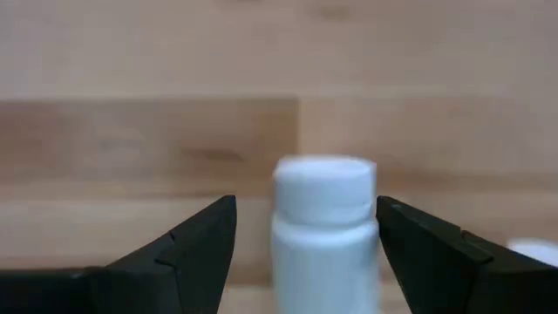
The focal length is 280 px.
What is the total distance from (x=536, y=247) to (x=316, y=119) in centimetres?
12.1

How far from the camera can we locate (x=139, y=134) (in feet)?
0.407

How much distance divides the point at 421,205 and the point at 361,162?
0.119ft

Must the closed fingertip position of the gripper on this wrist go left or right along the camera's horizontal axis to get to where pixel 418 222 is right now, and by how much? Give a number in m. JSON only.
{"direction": "right", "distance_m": 0.027}

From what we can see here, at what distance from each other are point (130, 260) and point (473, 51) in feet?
0.477

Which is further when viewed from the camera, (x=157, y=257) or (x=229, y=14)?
(x=229, y=14)

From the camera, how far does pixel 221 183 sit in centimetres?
12.8

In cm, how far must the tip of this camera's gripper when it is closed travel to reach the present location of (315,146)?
2.9

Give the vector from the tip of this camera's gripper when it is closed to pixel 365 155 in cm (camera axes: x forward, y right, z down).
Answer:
(1.7, 2.6, -1.9)

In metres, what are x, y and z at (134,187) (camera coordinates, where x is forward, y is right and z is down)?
(0.128, -0.068, 0.013)

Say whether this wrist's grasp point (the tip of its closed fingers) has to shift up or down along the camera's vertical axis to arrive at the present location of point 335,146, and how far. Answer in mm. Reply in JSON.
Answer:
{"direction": "up", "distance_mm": 23}

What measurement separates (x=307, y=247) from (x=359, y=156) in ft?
0.160

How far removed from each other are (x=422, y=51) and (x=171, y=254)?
121 millimetres

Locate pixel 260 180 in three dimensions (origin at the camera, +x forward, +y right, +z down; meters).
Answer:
(0.128, -0.011, 0.010)

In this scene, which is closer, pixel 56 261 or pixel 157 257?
pixel 157 257

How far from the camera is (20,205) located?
128 mm

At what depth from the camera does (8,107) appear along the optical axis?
0.122 m

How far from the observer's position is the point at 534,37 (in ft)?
0.392

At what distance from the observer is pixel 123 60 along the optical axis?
11.9cm

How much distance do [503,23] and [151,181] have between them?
167 mm

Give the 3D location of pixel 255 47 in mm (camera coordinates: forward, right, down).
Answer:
(119, -12, -46)

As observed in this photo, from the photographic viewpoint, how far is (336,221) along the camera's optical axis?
0.100 m

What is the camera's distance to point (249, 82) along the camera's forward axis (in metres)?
0.121

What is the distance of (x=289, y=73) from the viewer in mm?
121
